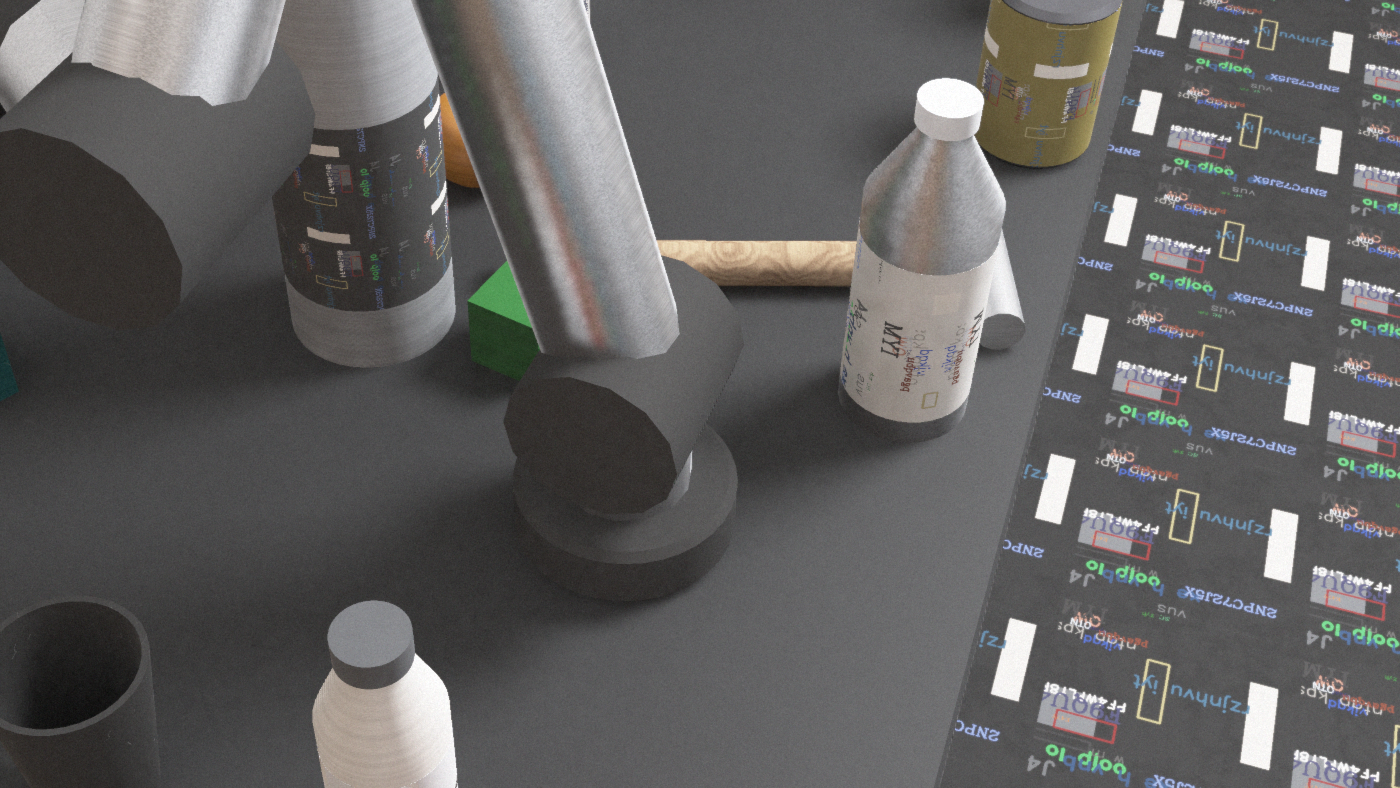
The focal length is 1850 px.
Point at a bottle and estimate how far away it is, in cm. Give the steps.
Location: (922, 273)
Edge pixels: (856, 247), (992, 273)
Size in the image = √((992 - 856)² + (273 - 247)²) = 138 px
True size ≈ 6.6 cm
Depth = focal length × true size / size in the image = 1850 × 6.6 / 138 = 88.5 cm
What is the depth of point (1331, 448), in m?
2.089
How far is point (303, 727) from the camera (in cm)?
81.3
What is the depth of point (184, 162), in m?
0.596
